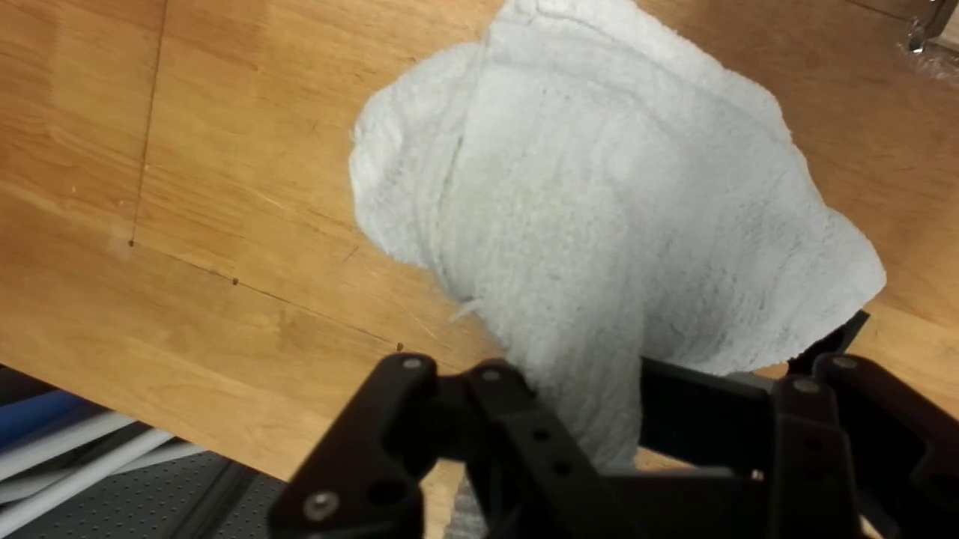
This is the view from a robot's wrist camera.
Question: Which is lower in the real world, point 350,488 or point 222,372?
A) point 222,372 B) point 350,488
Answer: A) point 222,372

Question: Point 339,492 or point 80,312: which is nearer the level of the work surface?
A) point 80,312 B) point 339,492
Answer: A) point 80,312

